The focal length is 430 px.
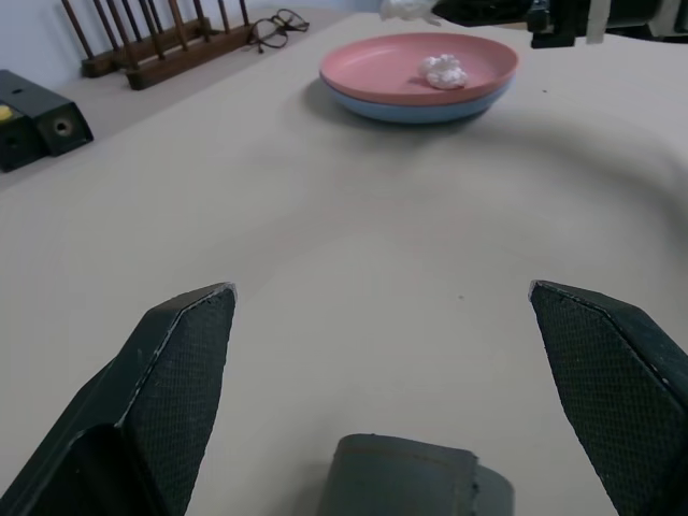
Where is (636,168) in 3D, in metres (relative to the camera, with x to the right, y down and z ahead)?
(0.220, -0.070, 0.309)

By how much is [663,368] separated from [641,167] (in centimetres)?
31.7

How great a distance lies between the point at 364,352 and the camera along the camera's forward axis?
207 millimetres

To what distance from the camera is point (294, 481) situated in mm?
163

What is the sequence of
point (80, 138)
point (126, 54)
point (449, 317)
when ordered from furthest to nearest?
1. point (126, 54)
2. point (80, 138)
3. point (449, 317)

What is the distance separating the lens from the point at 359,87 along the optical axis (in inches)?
16.54

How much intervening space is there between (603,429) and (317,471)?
0.394ft

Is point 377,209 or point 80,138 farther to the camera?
point 80,138

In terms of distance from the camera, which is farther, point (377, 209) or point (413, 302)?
point (377, 209)

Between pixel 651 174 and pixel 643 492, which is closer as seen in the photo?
pixel 643 492

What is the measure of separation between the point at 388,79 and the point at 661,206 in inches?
10.67

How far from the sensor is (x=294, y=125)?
0.395 meters

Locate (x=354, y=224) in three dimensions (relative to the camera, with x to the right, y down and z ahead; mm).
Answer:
(9, -25, 283)

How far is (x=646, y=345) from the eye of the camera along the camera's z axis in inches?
2.59

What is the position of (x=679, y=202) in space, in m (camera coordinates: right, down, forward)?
(0.227, -0.040, 0.278)

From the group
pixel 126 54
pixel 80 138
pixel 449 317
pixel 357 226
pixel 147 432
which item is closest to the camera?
pixel 147 432

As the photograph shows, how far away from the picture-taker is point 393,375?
0.197 metres

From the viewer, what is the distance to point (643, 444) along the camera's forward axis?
0.210 ft

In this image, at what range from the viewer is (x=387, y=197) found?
0.302 m

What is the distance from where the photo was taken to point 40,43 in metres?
0.497

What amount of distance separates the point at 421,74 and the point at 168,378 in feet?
1.369

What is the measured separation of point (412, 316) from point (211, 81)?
41.9 cm

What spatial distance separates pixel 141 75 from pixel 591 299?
54.8cm
